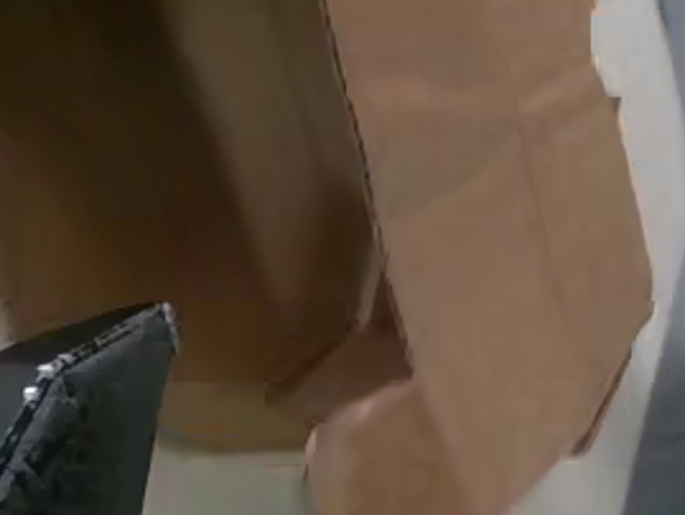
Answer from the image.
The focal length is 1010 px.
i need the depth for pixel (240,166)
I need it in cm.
That's 18.3 cm.

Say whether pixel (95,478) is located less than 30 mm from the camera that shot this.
No

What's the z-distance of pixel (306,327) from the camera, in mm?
Around 191 mm.

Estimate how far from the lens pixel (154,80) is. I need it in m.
Depth: 0.169 m.

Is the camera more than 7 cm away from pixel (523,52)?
Yes

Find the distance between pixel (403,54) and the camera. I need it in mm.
Roughly 127 mm.

